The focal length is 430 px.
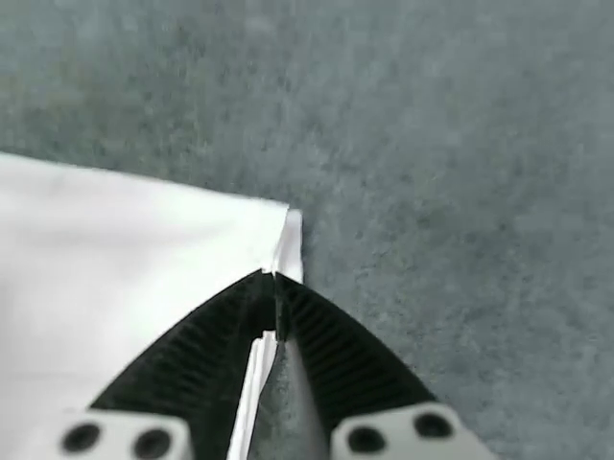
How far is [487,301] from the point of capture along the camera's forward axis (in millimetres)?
260

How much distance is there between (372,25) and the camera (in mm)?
248

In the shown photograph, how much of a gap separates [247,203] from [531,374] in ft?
0.651

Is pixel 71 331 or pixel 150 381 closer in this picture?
pixel 150 381

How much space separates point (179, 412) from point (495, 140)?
243mm

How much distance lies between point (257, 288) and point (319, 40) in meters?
0.172

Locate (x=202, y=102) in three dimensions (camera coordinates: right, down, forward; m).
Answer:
(-0.053, -0.065, 0.232)

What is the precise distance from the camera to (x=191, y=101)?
0.758ft

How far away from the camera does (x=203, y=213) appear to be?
0.231m

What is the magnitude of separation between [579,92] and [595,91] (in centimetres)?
1.1

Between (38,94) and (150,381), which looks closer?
(150,381)

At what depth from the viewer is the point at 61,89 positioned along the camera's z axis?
221 mm

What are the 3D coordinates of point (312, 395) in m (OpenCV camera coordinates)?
(0.002, 0.034, 0.086)

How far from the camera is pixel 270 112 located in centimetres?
23.8

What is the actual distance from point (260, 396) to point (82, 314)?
3.96 inches

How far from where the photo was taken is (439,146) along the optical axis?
0.837 ft

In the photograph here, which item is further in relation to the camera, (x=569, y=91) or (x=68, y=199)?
(x=569, y=91)

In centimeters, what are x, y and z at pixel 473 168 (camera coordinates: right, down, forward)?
(10.2, -3.3, 25.9)

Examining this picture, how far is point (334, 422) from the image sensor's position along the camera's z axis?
79 millimetres

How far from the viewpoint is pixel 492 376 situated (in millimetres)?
259

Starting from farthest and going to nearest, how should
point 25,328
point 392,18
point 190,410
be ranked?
point 392,18 → point 25,328 → point 190,410

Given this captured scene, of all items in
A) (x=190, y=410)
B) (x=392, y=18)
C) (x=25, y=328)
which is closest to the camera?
(x=190, y=410)

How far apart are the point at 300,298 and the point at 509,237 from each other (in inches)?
7.57
